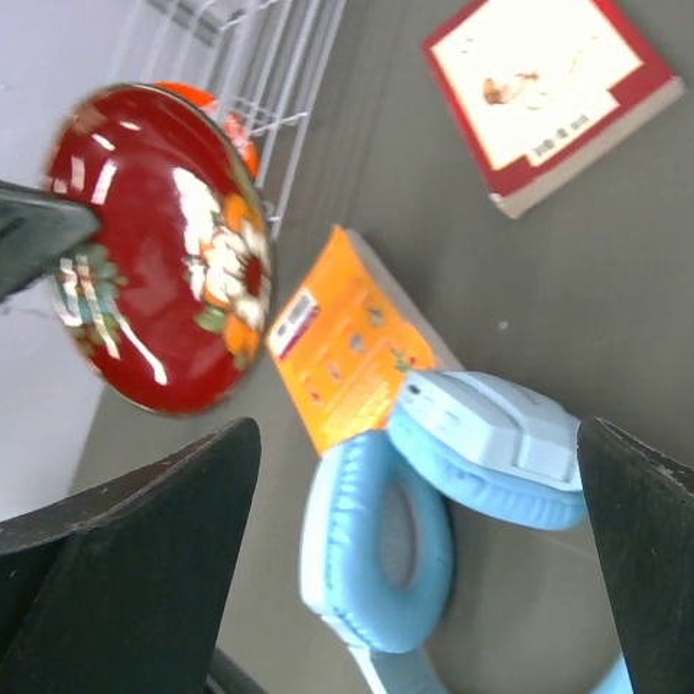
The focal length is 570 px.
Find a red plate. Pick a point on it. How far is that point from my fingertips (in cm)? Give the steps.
Where the fingertips would meet: pixel (417, 428), depth ≈ 14.9 cm
Red plate: pixel (161, 302), depth ≈ 28.8 cm
Forward = object depth - fingertip depth = 28.8 - 14.9 = 13.9 cm
Right of the fingertips ≈ -13.4 cm
Down from the fingertips ≈ -4.5 cm
Straight-line distance = √(forward² + right² + down²) = √(13.9² + (-13.4)² + (-4.5)²) = 19.8 cm
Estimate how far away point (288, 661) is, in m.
0.413
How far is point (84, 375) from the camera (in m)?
0.778
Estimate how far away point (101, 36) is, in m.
0.735
